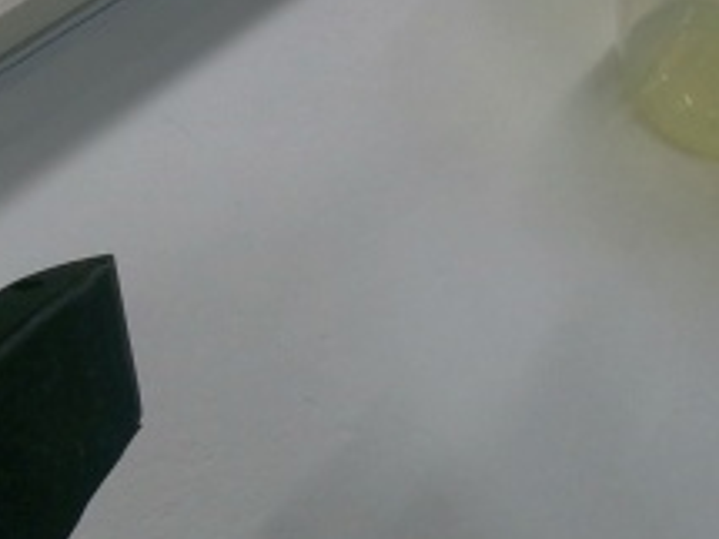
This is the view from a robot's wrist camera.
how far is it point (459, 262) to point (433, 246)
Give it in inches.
0.3 in
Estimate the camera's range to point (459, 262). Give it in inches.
6.6 in
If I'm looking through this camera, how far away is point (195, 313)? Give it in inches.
6.5 in
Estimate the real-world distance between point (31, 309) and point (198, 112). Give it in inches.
5.1 in
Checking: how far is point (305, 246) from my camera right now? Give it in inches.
6.8 in
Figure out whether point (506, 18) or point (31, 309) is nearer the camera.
point (31, 309)
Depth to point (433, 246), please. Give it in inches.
6.7 in
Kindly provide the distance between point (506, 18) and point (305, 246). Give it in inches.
3.9 in
